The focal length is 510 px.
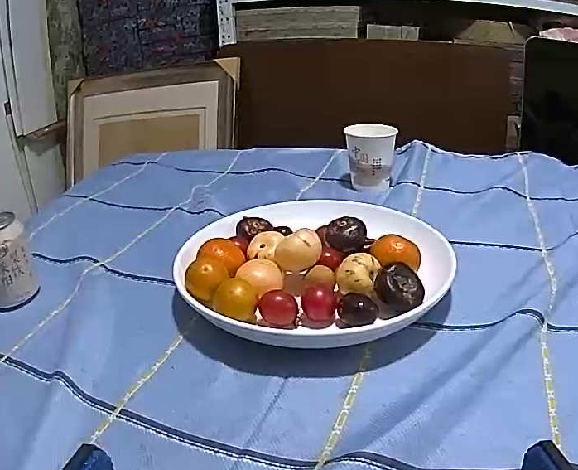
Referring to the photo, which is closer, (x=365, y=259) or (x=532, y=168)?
(x=365, y=259)

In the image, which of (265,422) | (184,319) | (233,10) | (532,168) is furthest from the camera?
(233,10)

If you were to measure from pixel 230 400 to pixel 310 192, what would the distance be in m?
0.401

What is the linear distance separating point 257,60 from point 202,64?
174 millimetres

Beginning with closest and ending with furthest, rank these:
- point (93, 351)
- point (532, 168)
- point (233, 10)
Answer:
point (93, 351) < point (532, 168) < point (233, 10)

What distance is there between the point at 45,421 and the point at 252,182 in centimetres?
48.3

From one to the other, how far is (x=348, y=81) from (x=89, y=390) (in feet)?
4.301

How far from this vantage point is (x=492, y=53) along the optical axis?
134.1 cm

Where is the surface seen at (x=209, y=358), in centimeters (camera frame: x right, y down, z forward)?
(-6.4, 9.7, 39.4)

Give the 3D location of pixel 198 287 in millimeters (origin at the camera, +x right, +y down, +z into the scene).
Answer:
(-76, 43, 423)

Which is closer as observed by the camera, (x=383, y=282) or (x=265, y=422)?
(x=265, y=422)

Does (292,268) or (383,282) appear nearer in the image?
(383,282)

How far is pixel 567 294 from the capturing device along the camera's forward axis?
43.0 centimetres

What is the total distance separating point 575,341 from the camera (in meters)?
0.371

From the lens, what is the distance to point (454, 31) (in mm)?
1443

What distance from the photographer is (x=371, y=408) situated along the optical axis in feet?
1.087

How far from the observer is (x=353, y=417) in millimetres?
326

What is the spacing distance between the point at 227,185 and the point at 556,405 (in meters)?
0.551

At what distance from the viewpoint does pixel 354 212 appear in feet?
1.858

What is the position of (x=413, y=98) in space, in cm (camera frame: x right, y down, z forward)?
(36.2, -41.3, 145.0)

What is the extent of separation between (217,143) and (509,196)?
1.086 metres

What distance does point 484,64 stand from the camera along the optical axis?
135.8 cm

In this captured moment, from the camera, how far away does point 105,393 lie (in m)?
0.360
